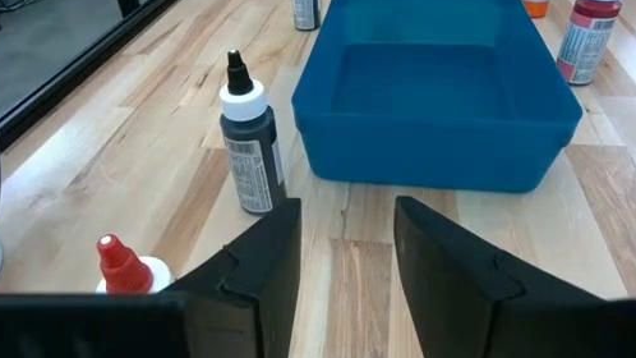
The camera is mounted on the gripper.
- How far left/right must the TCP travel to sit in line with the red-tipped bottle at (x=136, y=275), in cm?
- 7.0 centimeters left
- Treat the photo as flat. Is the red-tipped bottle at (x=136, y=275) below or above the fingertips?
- Below
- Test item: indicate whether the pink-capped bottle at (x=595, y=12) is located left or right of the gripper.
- Right
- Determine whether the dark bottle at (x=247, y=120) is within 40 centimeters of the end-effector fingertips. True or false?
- True
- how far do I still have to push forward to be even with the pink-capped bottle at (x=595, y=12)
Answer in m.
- 0.273 meters
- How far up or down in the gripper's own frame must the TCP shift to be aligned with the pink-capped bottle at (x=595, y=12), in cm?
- 4.3 centimeters up
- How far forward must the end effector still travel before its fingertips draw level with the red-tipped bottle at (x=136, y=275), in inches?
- 0.8 inches
